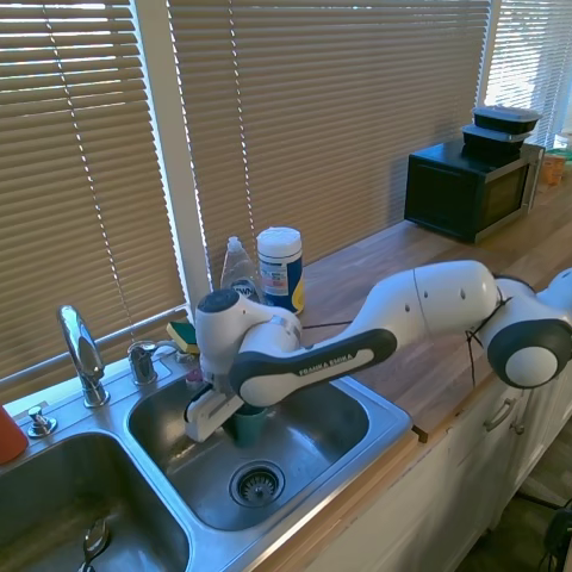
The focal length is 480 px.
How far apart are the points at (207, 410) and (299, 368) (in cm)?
23.4
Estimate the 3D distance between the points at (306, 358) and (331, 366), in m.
0.04
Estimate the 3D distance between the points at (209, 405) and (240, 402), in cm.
9.4
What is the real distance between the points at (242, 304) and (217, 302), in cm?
4.1
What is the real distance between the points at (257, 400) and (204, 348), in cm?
14.2
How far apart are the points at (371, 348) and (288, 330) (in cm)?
15.8
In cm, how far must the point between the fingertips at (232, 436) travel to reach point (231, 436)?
1.6
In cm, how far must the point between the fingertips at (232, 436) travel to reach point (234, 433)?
2.9
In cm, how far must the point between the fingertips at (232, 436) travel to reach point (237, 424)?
4.1
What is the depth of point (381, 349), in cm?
70.7
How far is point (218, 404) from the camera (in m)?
0.87
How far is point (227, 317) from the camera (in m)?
0.77
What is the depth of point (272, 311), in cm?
81.5
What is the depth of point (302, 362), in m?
0.71
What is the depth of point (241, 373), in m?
0.72
